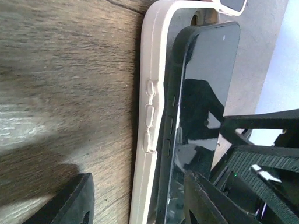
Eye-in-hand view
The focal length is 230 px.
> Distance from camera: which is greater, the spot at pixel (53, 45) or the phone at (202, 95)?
The phone at (202, 95) is farther.
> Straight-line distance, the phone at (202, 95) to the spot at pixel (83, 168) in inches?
I'd say 3.1 inches.
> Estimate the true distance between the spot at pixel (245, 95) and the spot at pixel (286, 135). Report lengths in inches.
Roughly 9.0 inches.
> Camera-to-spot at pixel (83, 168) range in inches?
About 3.7 inches from the camera.
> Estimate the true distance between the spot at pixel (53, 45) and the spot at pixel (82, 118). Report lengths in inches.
1.2 inches or so.
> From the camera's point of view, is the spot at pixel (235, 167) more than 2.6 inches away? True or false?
true
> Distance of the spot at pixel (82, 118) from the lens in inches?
It's 3.3 inches away.
